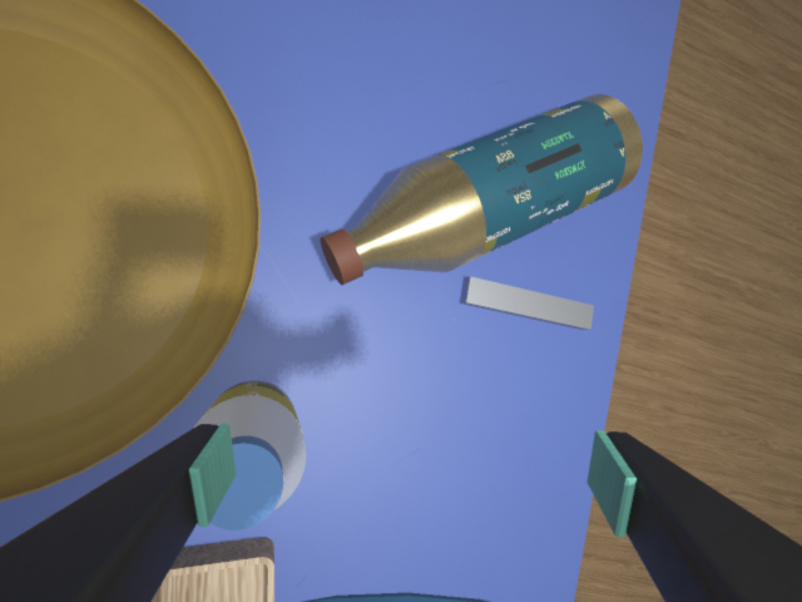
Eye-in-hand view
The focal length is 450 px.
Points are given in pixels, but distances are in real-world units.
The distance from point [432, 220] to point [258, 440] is 5.6 inches.
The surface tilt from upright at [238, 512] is 90°.
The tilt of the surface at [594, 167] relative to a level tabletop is 23°.
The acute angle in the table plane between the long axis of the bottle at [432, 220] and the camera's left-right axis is 26°.
